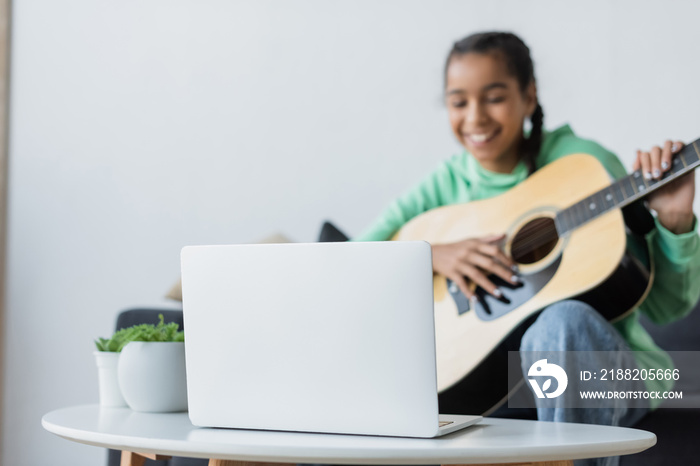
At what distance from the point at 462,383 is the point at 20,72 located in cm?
197

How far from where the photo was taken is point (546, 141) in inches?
85.4

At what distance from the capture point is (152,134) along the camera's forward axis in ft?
8.80

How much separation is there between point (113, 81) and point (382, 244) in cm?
224

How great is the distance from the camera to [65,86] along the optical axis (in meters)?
2.79

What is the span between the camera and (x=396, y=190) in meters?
2.37

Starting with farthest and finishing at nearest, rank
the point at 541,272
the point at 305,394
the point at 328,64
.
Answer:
the point at 328,64 → the point at 541,272 → the point at 305,394

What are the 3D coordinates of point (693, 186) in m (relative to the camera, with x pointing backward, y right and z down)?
(-1.95, 0.87, -0.12)

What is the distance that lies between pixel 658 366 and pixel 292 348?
57.8 inches

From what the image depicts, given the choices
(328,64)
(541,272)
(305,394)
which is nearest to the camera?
(305,394)

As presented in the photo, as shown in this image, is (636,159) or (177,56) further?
(177,56)

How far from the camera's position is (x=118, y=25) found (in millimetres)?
2750

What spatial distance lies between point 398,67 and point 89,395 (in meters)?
1.52

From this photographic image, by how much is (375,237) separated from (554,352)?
83 cm

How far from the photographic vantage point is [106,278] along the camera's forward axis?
105 inches

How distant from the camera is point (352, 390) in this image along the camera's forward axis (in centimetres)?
76

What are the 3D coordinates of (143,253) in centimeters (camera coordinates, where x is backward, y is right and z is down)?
(-264, -71, 7)

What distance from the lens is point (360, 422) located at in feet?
2.50

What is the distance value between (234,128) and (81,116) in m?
0.61

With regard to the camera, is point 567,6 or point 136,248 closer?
point 567,6

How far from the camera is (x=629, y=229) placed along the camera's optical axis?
194 cm

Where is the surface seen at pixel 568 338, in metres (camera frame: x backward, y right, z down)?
(-1.64, 0.47, 0.22)

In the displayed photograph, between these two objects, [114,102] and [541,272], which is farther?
[114,102]
